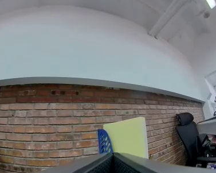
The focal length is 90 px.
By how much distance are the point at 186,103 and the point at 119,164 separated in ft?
6.279

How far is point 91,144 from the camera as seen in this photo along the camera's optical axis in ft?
1.739

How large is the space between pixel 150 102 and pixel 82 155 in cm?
88.6

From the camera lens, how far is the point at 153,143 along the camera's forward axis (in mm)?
674

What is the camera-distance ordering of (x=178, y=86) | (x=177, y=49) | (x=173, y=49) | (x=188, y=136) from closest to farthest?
1. (x=188, y=136)
2. (x=178, y=86)
3. (x=173, y=49)
4. (x=177, y=49)

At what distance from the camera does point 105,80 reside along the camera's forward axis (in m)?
0.693

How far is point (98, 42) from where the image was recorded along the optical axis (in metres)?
0.906

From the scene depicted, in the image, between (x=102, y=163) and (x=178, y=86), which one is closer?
(x=102, y=163)

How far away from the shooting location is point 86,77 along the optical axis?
642mm

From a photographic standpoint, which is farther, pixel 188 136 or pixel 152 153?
pixel 188 136

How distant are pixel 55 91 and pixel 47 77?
5.43 inches

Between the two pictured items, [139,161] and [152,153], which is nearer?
[139,161]

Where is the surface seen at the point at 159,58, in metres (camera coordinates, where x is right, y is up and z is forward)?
(0.775, 0.464, 1.258)

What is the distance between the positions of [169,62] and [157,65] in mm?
522

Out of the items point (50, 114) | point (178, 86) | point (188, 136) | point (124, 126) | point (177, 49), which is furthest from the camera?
point (177, 49)

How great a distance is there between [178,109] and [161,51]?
110.4cm

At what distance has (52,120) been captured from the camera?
54.2 cm

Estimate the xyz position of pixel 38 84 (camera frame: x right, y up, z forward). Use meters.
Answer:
(-0.580, 0.050, 0.645)

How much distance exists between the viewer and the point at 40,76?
0.543 m

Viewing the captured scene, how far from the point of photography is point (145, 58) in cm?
107.8

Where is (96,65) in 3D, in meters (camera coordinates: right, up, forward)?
(-0.093, 0.175, 0.730)

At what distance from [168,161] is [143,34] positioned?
2029 mm

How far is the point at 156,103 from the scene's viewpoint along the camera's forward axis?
95.2 cm
